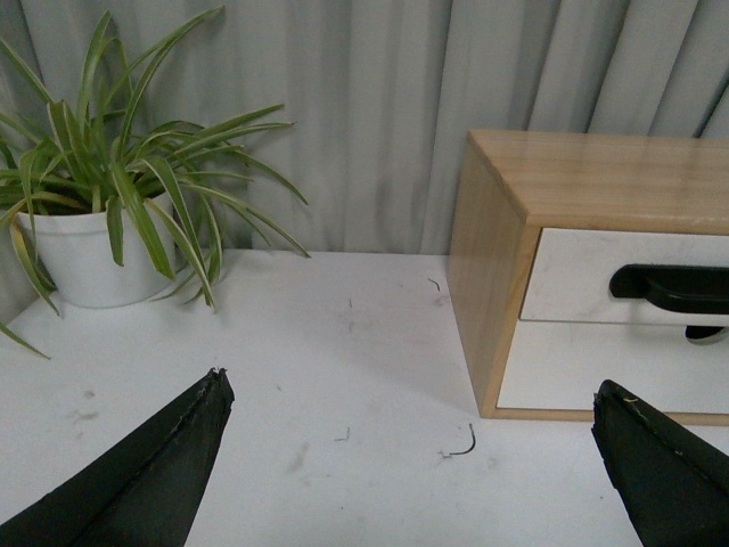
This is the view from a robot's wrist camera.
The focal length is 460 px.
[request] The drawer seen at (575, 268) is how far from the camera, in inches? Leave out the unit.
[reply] 13.3
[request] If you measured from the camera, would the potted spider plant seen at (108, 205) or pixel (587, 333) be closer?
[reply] pixel (587, 333)
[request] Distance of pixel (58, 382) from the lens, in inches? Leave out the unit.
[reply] 18.0
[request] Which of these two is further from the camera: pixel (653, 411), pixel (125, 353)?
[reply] pixel (125, 353)
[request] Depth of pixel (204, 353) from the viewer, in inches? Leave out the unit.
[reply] 19.8
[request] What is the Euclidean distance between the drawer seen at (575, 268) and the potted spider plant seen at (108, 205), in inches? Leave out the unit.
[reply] 16.8
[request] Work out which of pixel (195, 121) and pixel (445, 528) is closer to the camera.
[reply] pixel (445, 528)
